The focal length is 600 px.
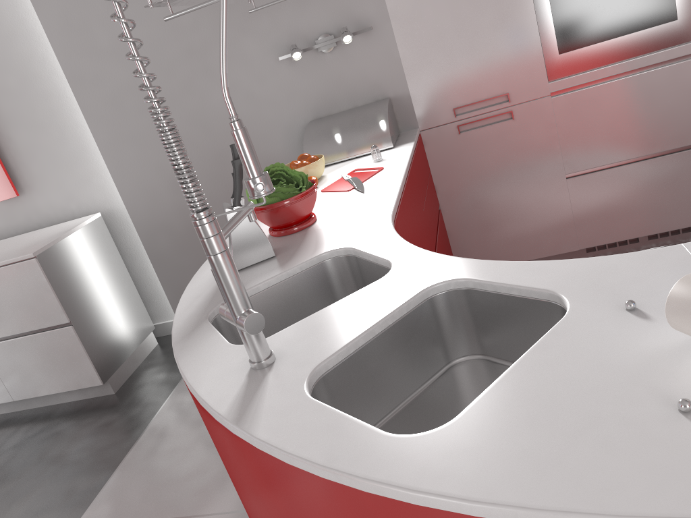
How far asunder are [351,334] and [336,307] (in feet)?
0.47

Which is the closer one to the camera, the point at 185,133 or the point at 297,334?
the point at 297,334

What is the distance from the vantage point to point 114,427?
2.93 meters

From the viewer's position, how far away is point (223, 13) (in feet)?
2.88

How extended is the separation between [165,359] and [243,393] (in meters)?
2.62

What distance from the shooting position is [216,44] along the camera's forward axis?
9.30ft

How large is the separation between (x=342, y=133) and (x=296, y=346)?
167cm

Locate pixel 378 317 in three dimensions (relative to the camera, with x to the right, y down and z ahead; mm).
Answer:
(63, 112, 1150)

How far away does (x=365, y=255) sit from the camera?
4.93ft

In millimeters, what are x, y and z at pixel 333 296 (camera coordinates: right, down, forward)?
(-32, 102, 1627)

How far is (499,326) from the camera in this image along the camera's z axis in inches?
46.2

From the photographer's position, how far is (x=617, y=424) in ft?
2.31

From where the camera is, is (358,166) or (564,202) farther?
(564,202)

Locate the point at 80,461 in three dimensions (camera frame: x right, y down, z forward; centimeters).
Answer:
(-121, 92, 274)

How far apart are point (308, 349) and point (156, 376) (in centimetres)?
245

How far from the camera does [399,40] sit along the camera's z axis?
269 centimetres

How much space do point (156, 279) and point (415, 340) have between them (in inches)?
111

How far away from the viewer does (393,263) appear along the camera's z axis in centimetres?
138

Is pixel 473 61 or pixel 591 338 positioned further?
pixel 473 61

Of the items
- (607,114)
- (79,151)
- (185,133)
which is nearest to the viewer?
(607,114)

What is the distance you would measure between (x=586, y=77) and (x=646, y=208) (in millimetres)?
687

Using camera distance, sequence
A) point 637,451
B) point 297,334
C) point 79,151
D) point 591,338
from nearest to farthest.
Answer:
point 637,451
point 591,338
point 297,334
point 79,151

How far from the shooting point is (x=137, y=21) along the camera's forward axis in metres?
2.86
